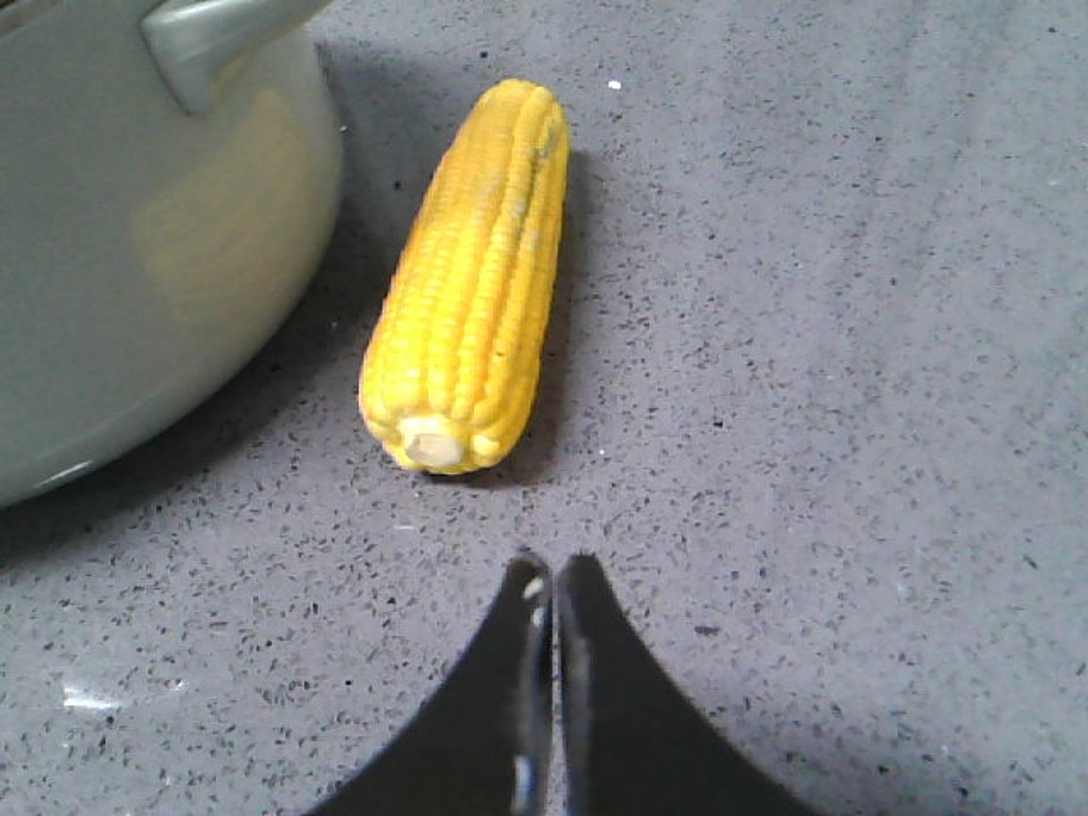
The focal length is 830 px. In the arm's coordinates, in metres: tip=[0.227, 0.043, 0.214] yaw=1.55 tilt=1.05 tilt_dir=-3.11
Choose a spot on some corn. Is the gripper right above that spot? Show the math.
Corn: pixel (451, 364)
Spot straight below the gripper: (601, 800)
Error right in the picture: about -0.029 m
Error up in the picture: about 0.093 m
Picture right, in the arm's axes = (cos(yaw), sin(yaw)) = (cos(1.55), sin(1.55)) = (0.021, 1.000)
Picture up, in the arm's axes = (-sin(yaw), cos(yaw)) = (-1.000, 0.021)
Move = error right * picture right + error up * picture up = -0.029 * (0.021, 1.000) + 0.093 * (-1.000, 0.021) = (-0.094, -0.027) m
New position = tip + move = (0.227, 0.043) + (-0.094, -0.027) = (0.133, 0.016) m
Distance to move = sqrt((-0.094)^2 + (-0.027)^2) = 0.098 m
Lined up (within 0.02 m)? 0.098 >= 0.02, so no
